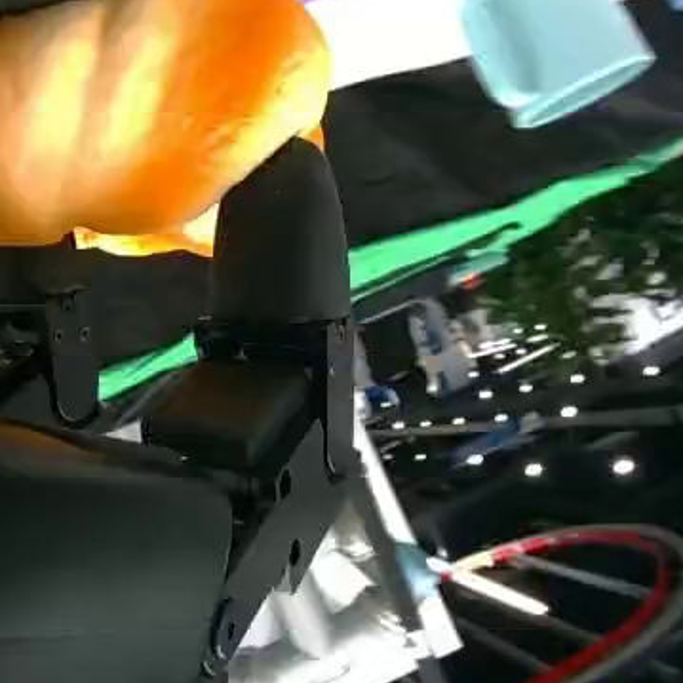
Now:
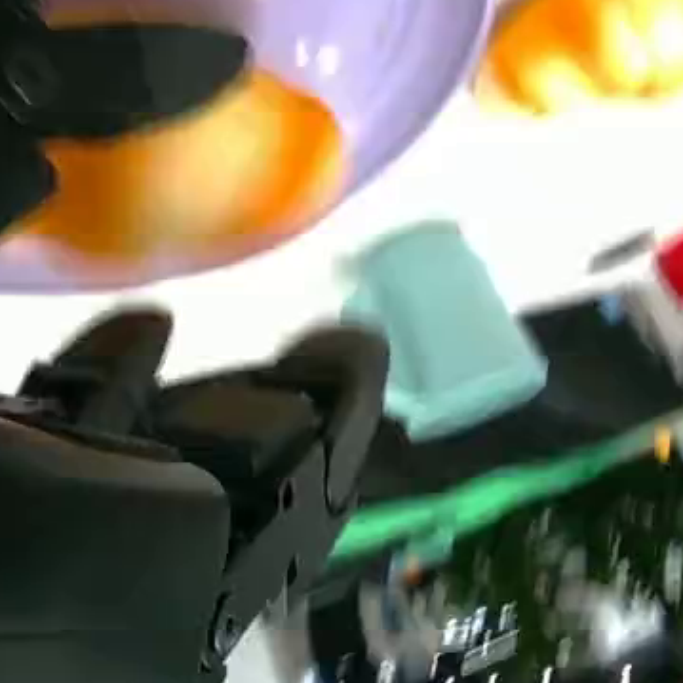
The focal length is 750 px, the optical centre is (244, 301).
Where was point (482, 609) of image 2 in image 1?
[519, 320]
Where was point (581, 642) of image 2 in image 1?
[613, 335]
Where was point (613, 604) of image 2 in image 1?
[646, 300]
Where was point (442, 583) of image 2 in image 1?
[485, 298]
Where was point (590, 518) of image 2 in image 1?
[632, 222]
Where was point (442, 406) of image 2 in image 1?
[549, 100]
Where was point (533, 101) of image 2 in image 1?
out of view
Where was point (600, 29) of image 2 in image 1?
out of view
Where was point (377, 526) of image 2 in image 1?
[446, 236]
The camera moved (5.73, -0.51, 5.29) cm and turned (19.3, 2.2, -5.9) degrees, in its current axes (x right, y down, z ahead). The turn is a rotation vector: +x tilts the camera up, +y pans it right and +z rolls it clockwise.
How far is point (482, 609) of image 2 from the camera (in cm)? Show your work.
Match in image 1: (519, 320)
Lens distortion: small
With the camera's turn undone = (519, 320) rotated by (-19.3, -2.2, 5.9) degrees = (489, 612)
Shift in x = 489 - 482 = 7 px, too small to triangulate
Depth ≈ 424.6 cm
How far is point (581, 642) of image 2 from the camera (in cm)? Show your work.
Match in image 1: (613, 335)
Lens distortion: small
With the camera's turn undone = (613, 335) rotated by (-19.3, -2.2, 5.9) degrees = (588, 639)
Shift in x = 588 - 581 = 7 px, too small to triangulate
Depth ≈ 407.5 cm
